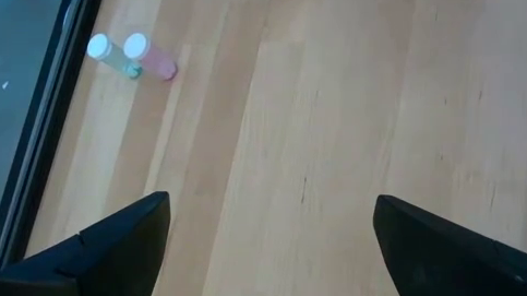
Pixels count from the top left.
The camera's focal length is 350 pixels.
The move that takes the tool tip to the pink bottle, in its own frame, is 0.099 m left, 0.018 m up and 0.279 m forward.
Compared with the jaws, the white cap at <136, 47> is off to the left.
Along the tool axis, the white cap at <136, 47> sits beyond the tool tip by 0.262 m.
